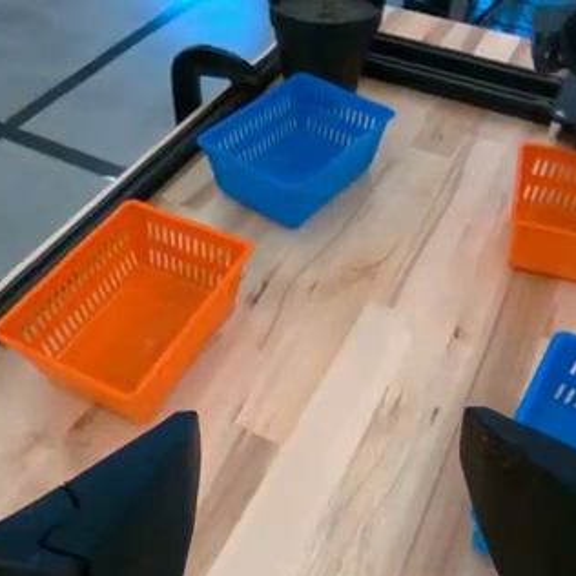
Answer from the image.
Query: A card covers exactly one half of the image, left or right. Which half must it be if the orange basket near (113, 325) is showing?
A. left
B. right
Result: B
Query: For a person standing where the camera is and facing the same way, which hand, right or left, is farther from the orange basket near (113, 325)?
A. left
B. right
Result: B
